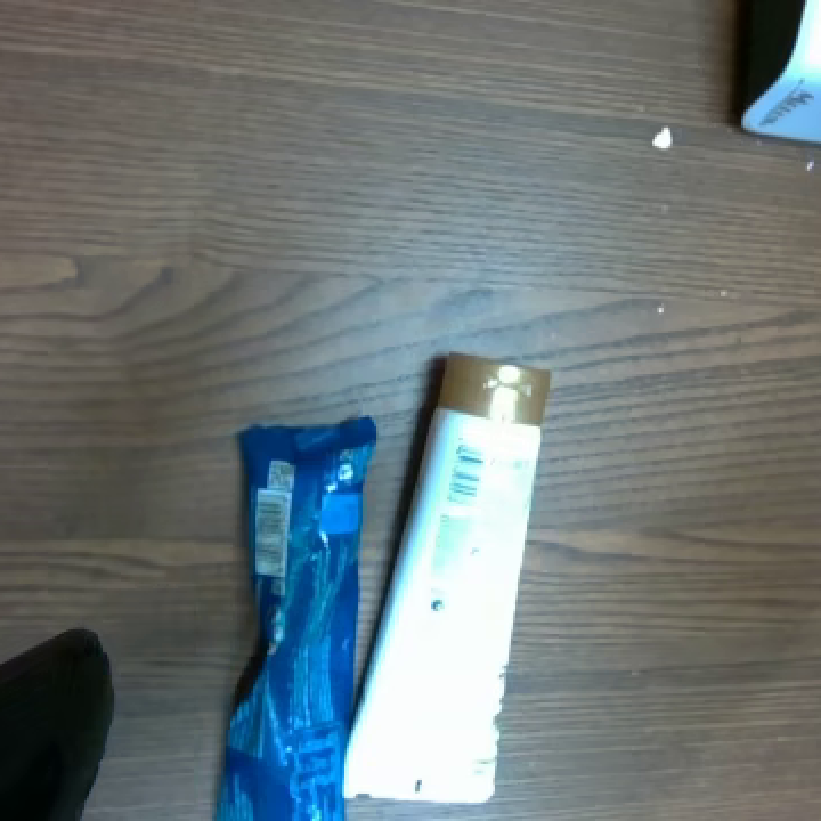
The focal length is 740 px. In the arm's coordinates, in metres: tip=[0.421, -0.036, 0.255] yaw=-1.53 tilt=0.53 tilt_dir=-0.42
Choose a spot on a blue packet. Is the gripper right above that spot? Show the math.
Blue packet: pixel (306, 464)
Spot straight below the gripper: (352, 496)
Gap right in the picture ≈ -0.018 m
Gap up in the picture ≈ 0.014 m
Picture right, in the arm's axes = (cos(yaw), sin(yaw)) = (cos(-1.53), sin(-1.53)) = (0.041, -0.999)
Picture up, in the arm's axes = (-sin(yaw), cos(yaw)) = (0.999, 0.041)
Move = gap right · picture right + gap up · picture up = -0.018 · (0.041, -0.999) + 0.014 · (0.999, 0.041) = (0.013, 0.019) m
Goal = tip + move = (0.421, -0.036) + (0.013, 0.019) = (0.434, -0.017) m
Distance to move = √(0.013² + 0.019²) = 0.023 m
Lined up (within 0.02 m)? 0.023 ≥ 0.02, so no
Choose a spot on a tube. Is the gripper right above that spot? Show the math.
Tube: pixel (423, 742)
Spot straight below the gripper: (352, 496)
Gap right in the picture ≈ 0.035 m
Gap up in the picture ≈ -0.117 m
Picture right, in the arm's axes = (cos(yaw), sin(yaw)) = (cos(-1.53), sin(-1.53)) = (0.041, -0.999)
Picture up, in the arm's axes = (-sin(yaw), cos(yaw)) = (0.999, 0.041)
Move = gap right · picture right + gap up · picture up = 0.035 · (0.041, -0.999) + (-0.117) · (0.999, 0.041) = (-0.115, -0.040) m
Goal = tip + move = (0.421, -0.036) + (-0.115, -0.040) = (0.306, -0.076) m
Distance to move = √((-0.115)² + (-0.040)²) = 0.122 m
Lined up (within 0.02 m)? 0.122 ≥ 0.02, so no
